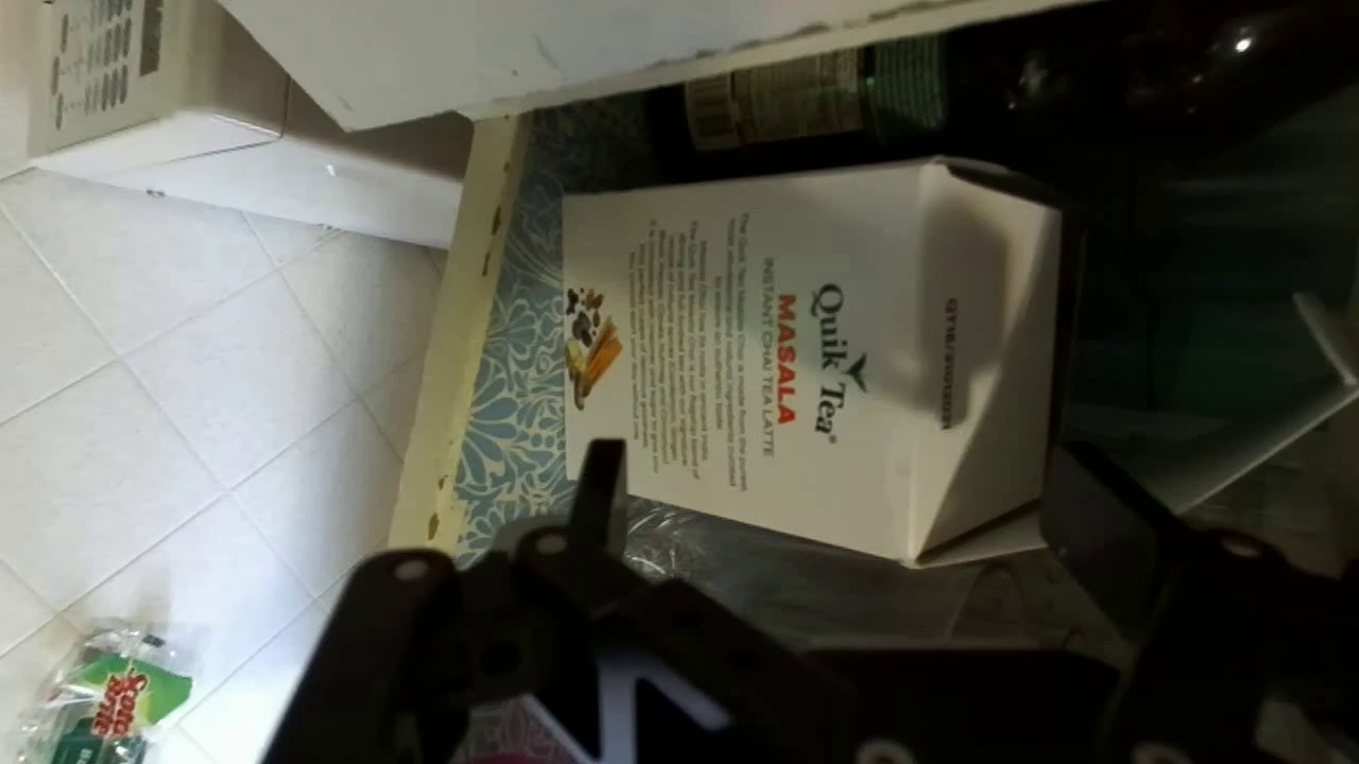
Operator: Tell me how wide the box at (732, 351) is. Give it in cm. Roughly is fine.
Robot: 9 centimetres
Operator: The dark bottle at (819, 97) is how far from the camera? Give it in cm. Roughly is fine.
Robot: 23 centimetres
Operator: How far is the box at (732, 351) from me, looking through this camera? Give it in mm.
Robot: 211 millimetres
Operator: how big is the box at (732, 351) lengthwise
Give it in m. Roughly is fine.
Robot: 0.15 metres
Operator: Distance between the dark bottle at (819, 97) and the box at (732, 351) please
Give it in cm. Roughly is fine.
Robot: 8 centimetres
